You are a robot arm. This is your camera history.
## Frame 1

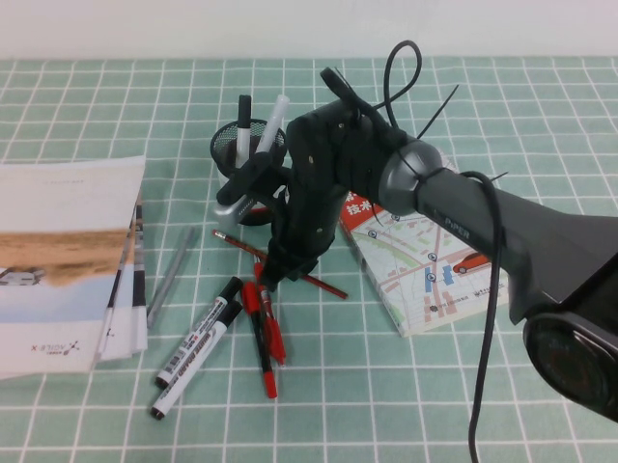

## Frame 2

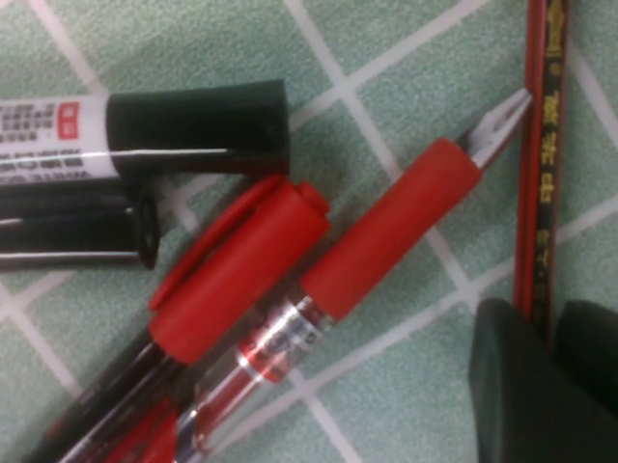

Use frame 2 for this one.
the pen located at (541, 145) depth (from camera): 11.2 cm
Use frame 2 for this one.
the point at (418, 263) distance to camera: 12.1 cm
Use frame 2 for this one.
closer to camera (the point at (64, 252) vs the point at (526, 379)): the point at (526, 379)
